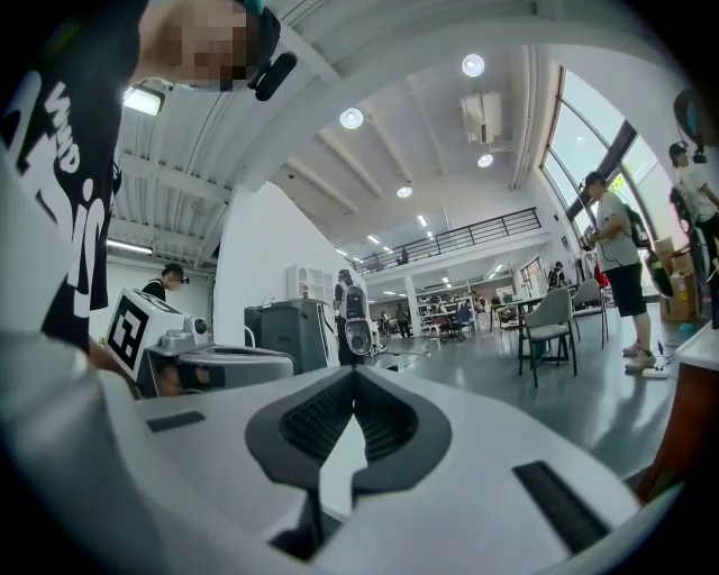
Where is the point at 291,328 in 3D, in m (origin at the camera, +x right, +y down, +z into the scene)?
(-0.574, 0.365, 1.373)

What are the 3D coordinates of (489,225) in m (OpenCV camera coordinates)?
(4.553, -2.121, 4.875)

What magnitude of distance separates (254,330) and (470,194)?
7.42 metres

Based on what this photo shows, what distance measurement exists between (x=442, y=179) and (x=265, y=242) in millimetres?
6653

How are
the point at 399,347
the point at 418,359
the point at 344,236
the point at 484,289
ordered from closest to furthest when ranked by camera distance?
the point at 418,359, the point at 399,347, the point at 484,289, the point at 344,236

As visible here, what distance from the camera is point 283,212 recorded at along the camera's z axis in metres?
3.06

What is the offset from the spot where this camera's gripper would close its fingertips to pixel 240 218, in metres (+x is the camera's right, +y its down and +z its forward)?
(-1.237, -0.768, 1.410)

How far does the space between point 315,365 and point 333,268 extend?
2.81 m

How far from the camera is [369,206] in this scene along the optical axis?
715.8 cm

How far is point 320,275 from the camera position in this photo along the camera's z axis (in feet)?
10.93

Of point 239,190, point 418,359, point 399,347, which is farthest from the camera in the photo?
point 399,347

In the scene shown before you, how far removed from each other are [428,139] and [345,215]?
4715mm

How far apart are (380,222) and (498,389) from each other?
6944 mm

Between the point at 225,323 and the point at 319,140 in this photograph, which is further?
the point at 319,140

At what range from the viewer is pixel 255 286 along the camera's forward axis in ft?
7.36

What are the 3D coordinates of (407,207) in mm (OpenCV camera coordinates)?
(1980, -3212, 6411)

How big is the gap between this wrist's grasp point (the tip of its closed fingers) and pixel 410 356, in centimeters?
345.1

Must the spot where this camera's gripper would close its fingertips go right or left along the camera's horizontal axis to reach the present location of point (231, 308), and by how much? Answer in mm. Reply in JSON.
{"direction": "left", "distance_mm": 1132}

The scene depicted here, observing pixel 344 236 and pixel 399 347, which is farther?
pixel 344 236

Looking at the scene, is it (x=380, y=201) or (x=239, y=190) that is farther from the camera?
(x=380, y=201)

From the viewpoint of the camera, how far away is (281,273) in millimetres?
2786

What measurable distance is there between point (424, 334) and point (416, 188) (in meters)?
5.70

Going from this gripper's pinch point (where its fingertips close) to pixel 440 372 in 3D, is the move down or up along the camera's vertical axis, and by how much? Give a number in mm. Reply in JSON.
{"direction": "down", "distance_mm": 1086}

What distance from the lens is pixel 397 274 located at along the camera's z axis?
6507mm

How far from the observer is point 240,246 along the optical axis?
1495 mm

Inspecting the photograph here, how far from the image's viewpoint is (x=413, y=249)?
695.0cm

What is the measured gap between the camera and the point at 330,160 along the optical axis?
493.2cm
